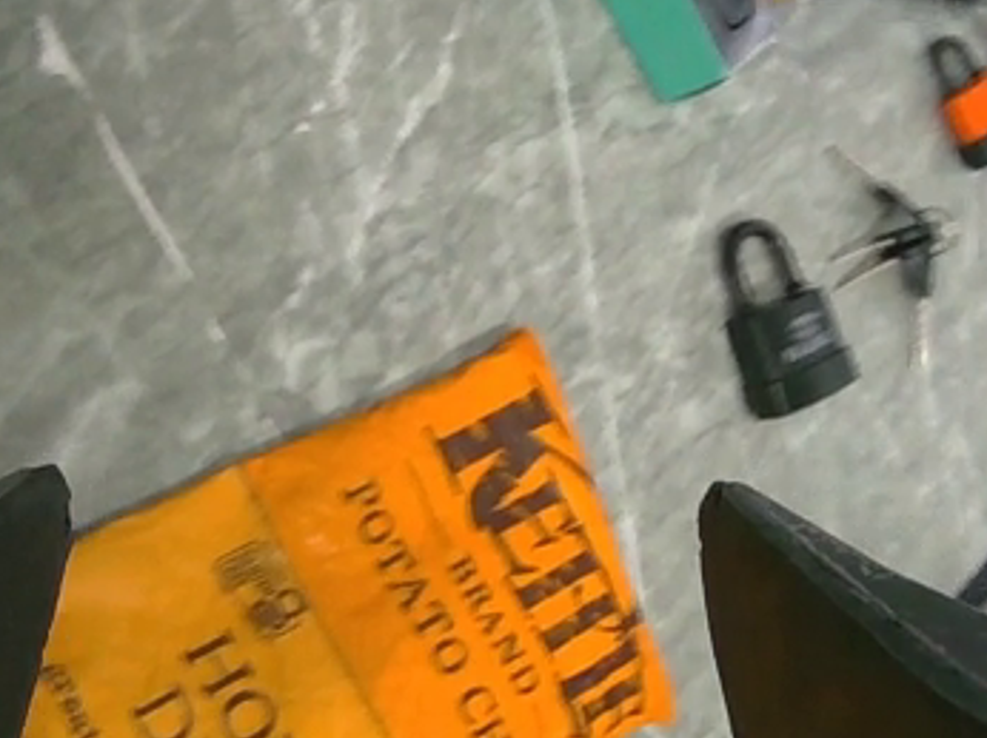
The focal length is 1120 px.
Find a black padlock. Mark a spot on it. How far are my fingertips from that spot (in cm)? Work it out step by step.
Where the fingertips would meet: pixel (382, 501), depth ~ 14.9 cm
Black padlock: pixel (794, 360), depth ~ 50.0 cm
Ahead = object depth - fingertip depth = 50.0 - 14.9 = 35.1 cm
Right of the fingertips ~ 17.0 cm
Down from the fingertips ~ -2.2 cm
Straight-line distance = sqrt(ahead**2 + right**2 + down**2) = sqrt(35.1**2 + 17.0**2 + (-2.2)**2) = 39.1 cm
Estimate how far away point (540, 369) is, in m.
0.43
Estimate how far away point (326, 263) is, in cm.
41.4
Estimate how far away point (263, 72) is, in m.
0.41
